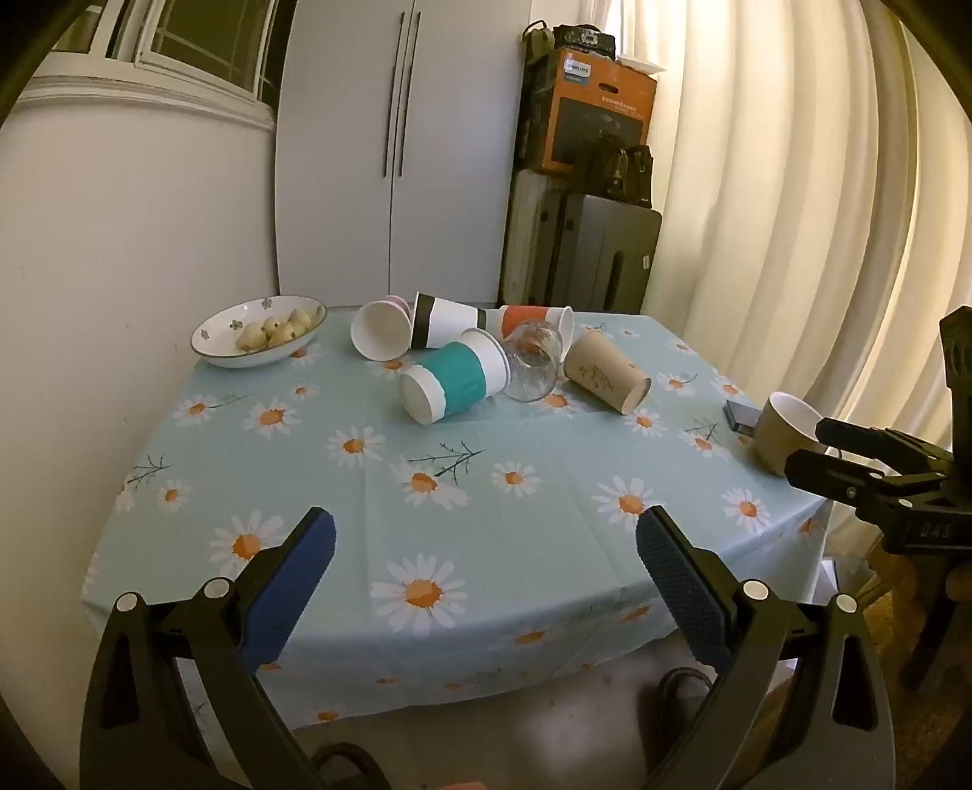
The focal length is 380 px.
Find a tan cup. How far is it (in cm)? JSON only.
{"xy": [595, 363], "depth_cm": 39.8}
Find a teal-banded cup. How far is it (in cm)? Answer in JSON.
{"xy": [467, 371], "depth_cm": 34.4}
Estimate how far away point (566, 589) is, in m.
0.228
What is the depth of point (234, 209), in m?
0.903
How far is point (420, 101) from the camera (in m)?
1.120
